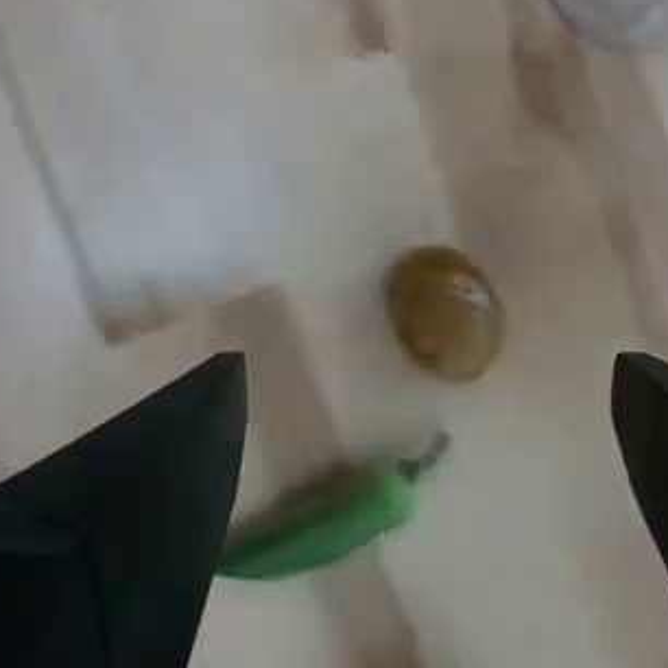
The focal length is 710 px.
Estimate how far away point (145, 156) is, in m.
0.163
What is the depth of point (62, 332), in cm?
16.3
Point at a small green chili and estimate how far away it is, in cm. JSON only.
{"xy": [330, 518], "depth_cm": 16.2}
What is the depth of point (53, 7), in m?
0.160
